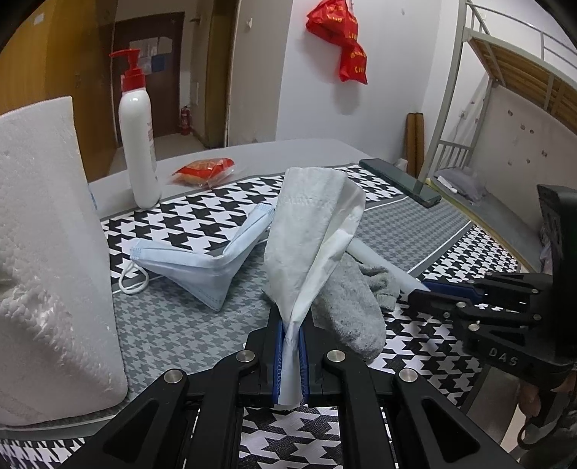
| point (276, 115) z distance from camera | 1.23 m. |
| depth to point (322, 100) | 1.28 m. |
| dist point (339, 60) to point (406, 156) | 1.37 m. |
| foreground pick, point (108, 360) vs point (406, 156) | Point (108, 360). |
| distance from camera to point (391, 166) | 0.43 m. |
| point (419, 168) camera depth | 2.02 m. |
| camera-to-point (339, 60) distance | 1.14 m. |
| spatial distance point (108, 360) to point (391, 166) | 0.51 m. |
